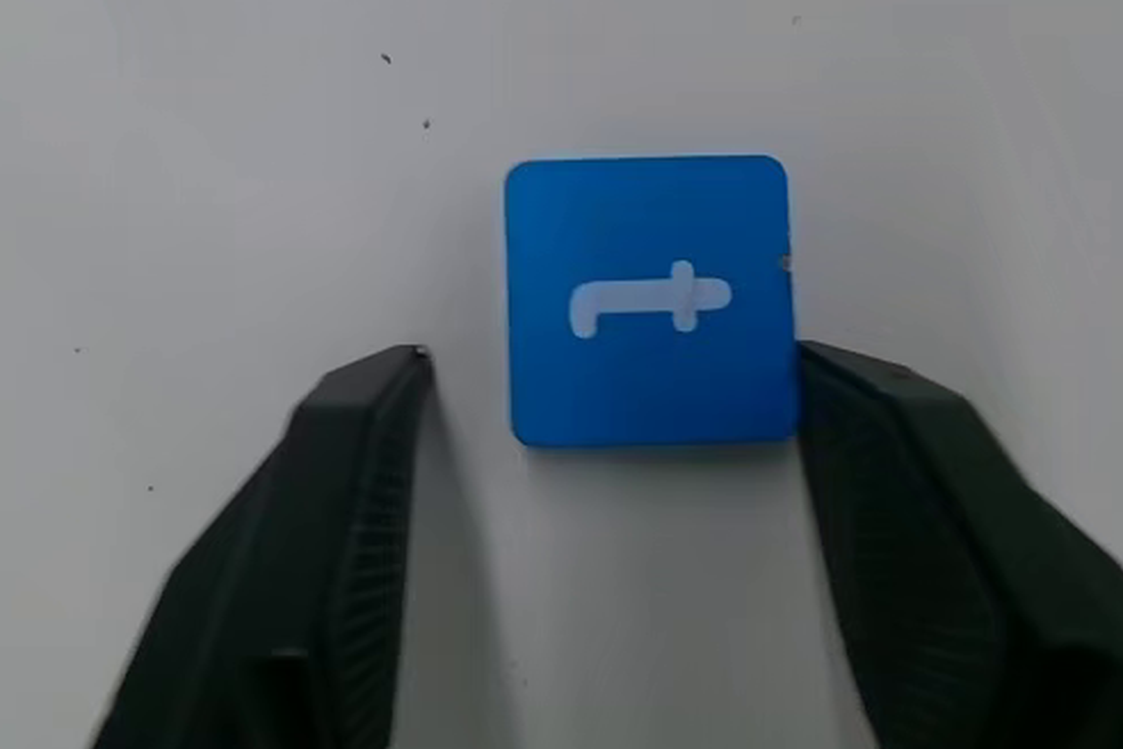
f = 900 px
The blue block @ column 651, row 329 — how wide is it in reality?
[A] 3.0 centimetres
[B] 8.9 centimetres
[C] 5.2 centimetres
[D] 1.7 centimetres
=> A
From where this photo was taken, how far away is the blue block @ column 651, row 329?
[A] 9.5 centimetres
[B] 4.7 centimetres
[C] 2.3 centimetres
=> A
